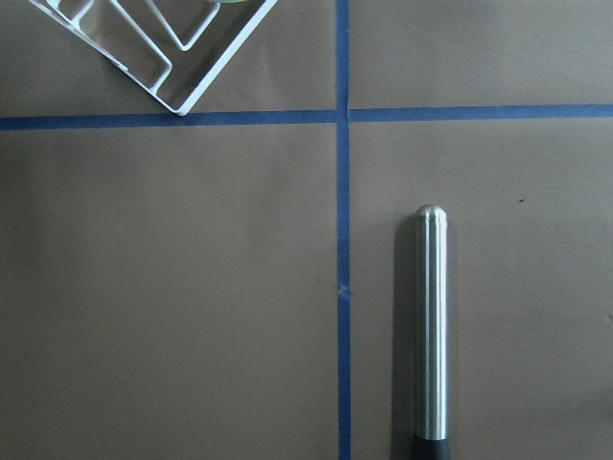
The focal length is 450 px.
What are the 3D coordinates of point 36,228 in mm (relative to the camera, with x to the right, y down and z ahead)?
(-209, -3, 344)

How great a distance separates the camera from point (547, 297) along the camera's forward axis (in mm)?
345

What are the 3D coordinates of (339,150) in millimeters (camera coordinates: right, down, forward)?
(25, -62, 340)

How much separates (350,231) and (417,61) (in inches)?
5.40

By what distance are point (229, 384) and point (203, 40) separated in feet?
0.867

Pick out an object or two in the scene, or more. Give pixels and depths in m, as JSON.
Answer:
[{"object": "steel muddler", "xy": [431, 325], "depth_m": 0.331}]

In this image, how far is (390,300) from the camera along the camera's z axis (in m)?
0.346

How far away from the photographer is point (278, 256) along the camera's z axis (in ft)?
1.131

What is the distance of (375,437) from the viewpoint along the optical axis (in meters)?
0.352

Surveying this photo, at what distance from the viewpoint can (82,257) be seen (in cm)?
34.5

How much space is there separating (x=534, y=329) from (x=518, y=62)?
204mm

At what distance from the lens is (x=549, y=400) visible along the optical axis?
0.350 m

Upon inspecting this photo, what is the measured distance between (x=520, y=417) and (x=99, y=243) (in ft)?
1.170

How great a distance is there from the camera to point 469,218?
1.122ft

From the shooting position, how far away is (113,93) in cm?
33.8
